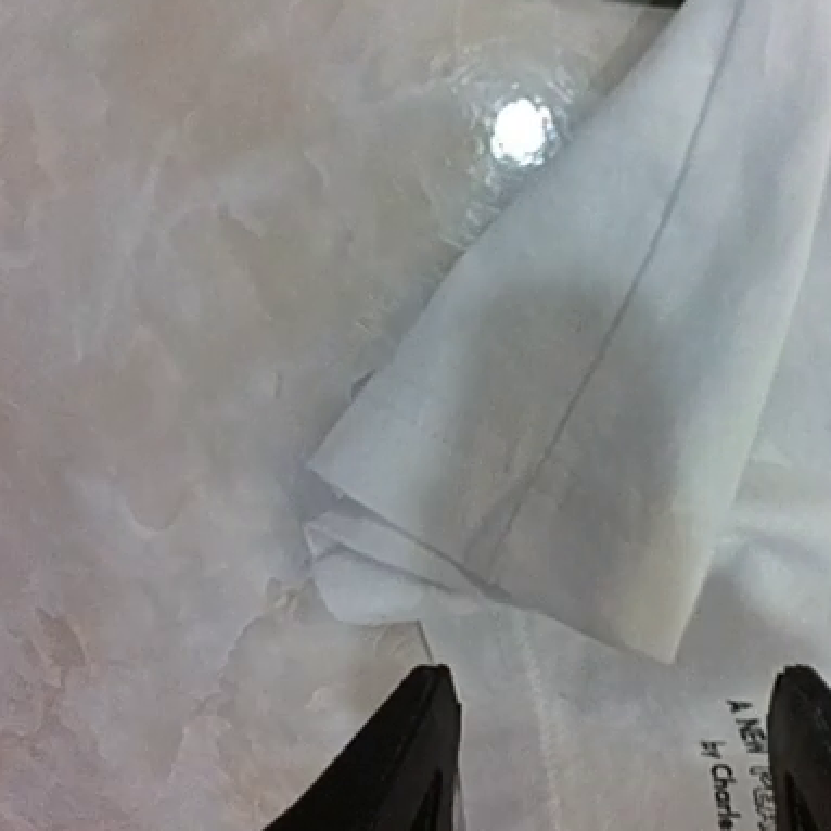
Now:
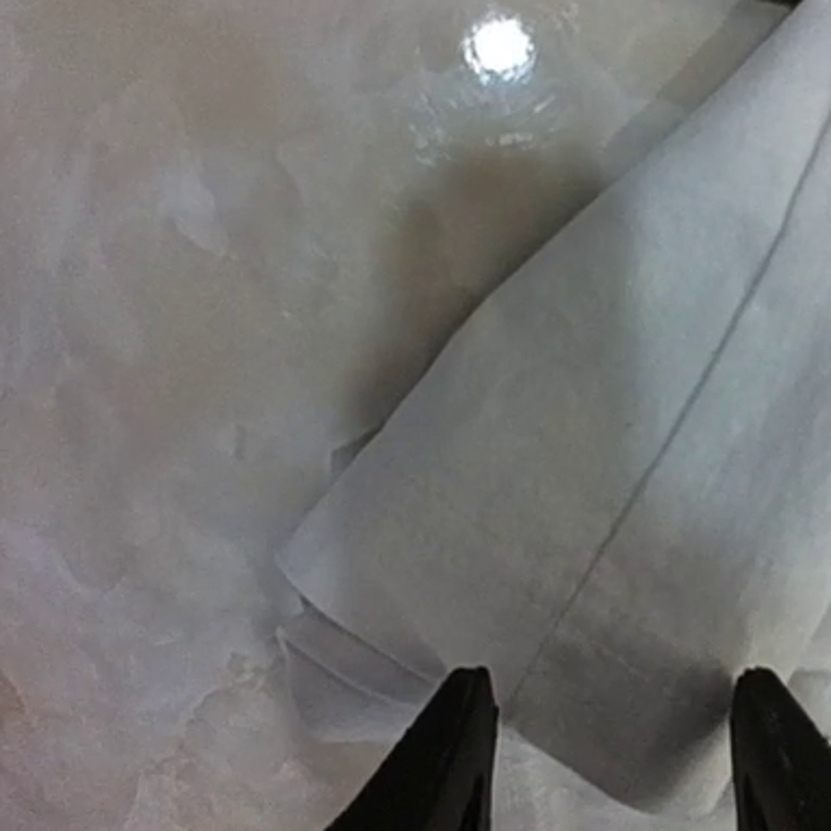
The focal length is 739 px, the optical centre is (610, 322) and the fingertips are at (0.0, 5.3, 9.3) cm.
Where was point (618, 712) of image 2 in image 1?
[580, 557]
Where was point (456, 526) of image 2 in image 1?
[446, 412]
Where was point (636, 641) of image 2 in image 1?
[590, 495]
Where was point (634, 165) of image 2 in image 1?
[570, 138]
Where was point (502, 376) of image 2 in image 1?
[481, 302]
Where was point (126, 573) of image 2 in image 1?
[182, 510]
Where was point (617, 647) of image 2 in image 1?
[575, 502]
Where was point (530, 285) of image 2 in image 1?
[500, 234]
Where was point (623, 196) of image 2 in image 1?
[564, 158]
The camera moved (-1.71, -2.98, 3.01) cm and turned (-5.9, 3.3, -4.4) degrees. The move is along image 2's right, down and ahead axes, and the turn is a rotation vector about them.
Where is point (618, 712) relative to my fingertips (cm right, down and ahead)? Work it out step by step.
Match in image 1: (580, 557)
Lens distortion: too large to triangulate
Estimated depth ~ 9.9 cm
Right of the camera ~ 0.1 cm
Down from the camera ~ 5.8 cm
From the fingertips = (right, down, depth) - fingertips = (0.1, 5.8, 9.9) - (0.0, 5.3, 9.3) = (0.1, 0.5, 0.6) cm
Would the fingertips close on that exact spot? yes
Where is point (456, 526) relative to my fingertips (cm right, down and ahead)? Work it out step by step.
Match in image 1: (446, 412)
Lens distortion: small
Without the rotation = (446, 412) rotated by (5.9, -3.3, 4.4) degrees = (398, 322)
Shift in y = 322 - 526 = -204 px
Pixels from centre = 322 - 322 = 0 px
Depth = (focal length * move down - pixels from centre * move ahead) / shift = (739 * (-2.98) - 0 * 3.01) / (-204) = (-2202.22 - 0) / (-204) = -2202.22 / (-204) = 10.8 cm
Right of the camera = (x - centre x) * depth / focal length = (456 - 610) * 10.8 / 739 = -2.3 cm
Down from the camera = (y - centre y) * depth / focal length = (526 - 322) * 10.8 / 739 = 3.0 cm
From the fingertips = (right, down, depth) - fingertips = (-2.3, 3.0, 10.8) - (0.0, 5.3, 9.3) = (-2.3, -2.3, 1.5) cm
Would the fingertips close on that exact spot? no
